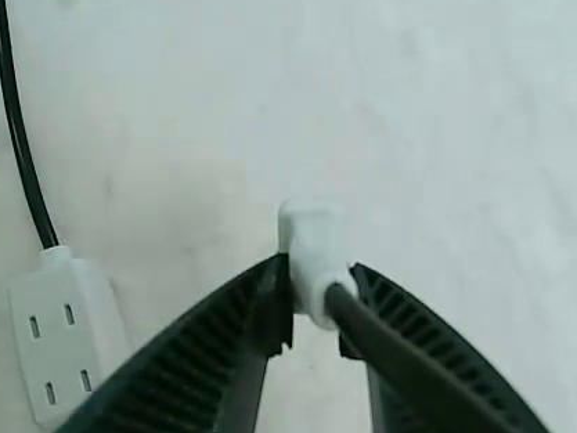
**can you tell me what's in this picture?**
dark ribbed gripper fingers are around a small white object with something dark at its near end, over a pale surface with a white outlet block on a cord at the left.

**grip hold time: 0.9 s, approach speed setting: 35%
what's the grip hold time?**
0.9 s

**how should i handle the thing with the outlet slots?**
keep it dry, don't poke anything metal into the slots

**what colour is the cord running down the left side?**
black

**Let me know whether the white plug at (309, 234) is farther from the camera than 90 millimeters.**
Yep.

